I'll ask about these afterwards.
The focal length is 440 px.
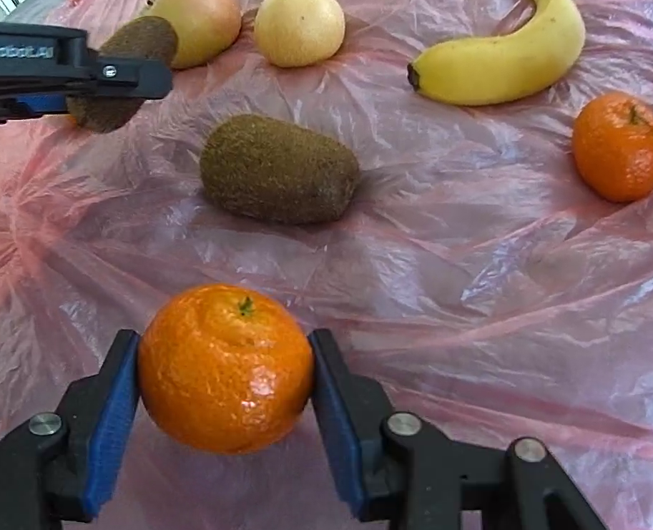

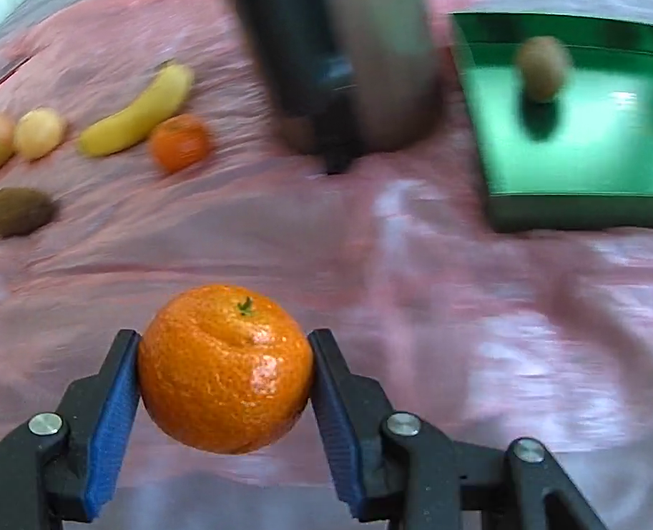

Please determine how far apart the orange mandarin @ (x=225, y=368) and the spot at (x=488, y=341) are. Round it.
It comes to 0.13 m.
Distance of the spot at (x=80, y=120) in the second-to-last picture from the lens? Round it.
It's roughly 0.17 m from the lens.
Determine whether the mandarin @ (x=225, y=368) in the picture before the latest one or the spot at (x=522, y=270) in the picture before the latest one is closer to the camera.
Should be the mandarin @ (x=225, y=368) in the picture before the latest one.
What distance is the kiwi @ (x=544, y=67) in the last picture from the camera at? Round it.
It's 0.26 m away.
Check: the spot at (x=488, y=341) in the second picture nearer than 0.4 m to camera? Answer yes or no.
yes
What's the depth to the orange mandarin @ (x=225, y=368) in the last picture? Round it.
Maybe 0.09 m.
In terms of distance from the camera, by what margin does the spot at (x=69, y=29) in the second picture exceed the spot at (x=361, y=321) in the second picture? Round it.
That's about 0.28 m.
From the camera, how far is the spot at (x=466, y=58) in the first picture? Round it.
0.18 m or so.
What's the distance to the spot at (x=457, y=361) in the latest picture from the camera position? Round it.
Looks like 0.17 m.
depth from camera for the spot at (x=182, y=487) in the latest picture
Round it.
The depth is 0.17 m.
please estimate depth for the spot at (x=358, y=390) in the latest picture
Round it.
I'd estimate 0.09 m.
